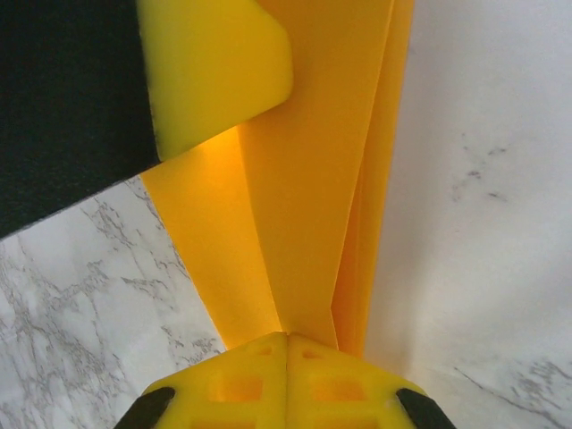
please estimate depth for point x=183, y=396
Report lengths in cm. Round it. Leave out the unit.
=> 6
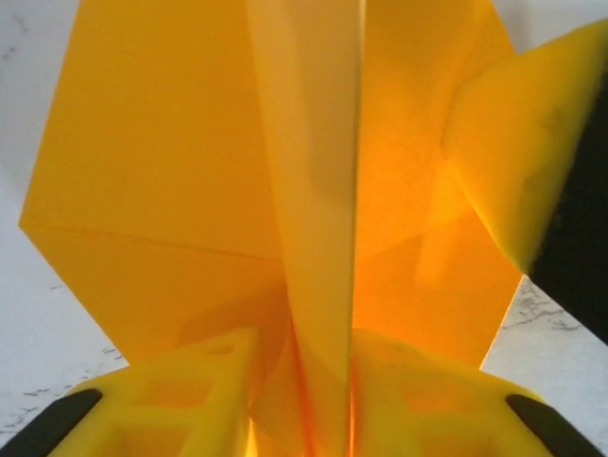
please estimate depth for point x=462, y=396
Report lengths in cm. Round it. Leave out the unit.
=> 7
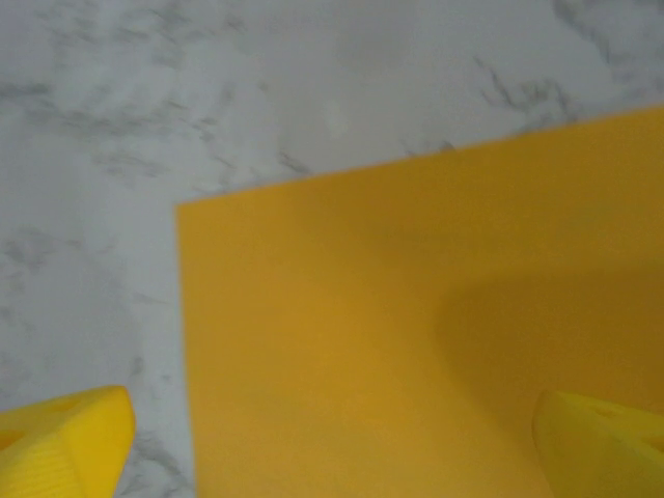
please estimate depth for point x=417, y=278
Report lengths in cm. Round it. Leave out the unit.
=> 14
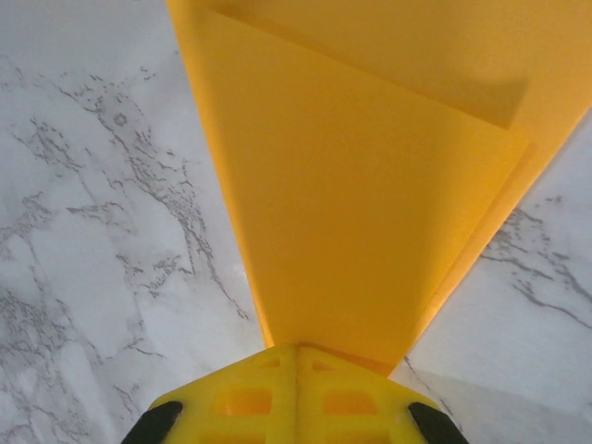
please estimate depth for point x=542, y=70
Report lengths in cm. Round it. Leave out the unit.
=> 6
